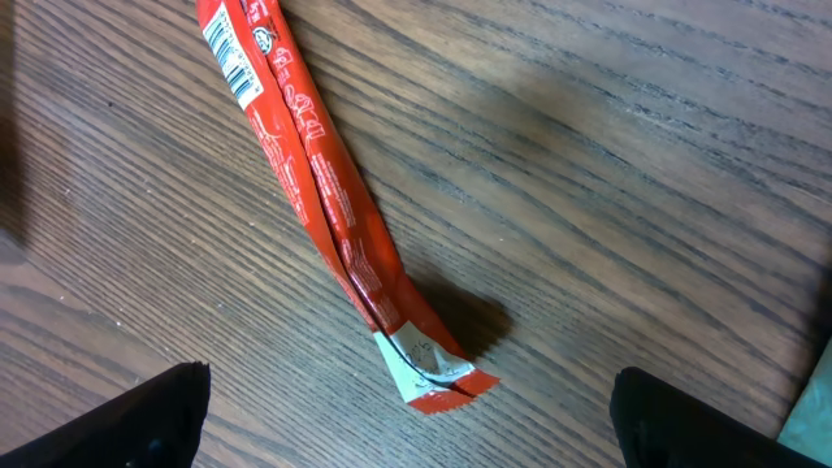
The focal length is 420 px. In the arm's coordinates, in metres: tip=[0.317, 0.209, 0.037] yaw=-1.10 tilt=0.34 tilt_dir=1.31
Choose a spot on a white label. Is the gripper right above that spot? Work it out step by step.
White label: at (425, 368)
Where the gripper would land: (438, 331)
Offset right in the picture ≈ -0.002 m
Offset up in the picture ≈ -0.008 m
Picture right, in the arm's axes = (cos(yaw), sin(yaw)) = (cos(-1.10), sin(-1.10)) = (0.454, -0.891)
Picture up, in the arm's axes = (-sin(yaw), cos(yaw)) = (0.891, 0.454)
Move = offset right × picture right + offset up × picture up = -0.002 × (0.454, -0.891) + (-0.008) × (0.891, 0.454) = (-0.008, -0.002) m
New position = tip + move = (0.317, 0.209) + (-0.008, -0.002) = (0.309, 0.207) m
Length of the move = √((-0.008)² + (-0.002)²) = 0.008 m
Lined up (within 0.02 m)? 0.008 < 0.02, so yes
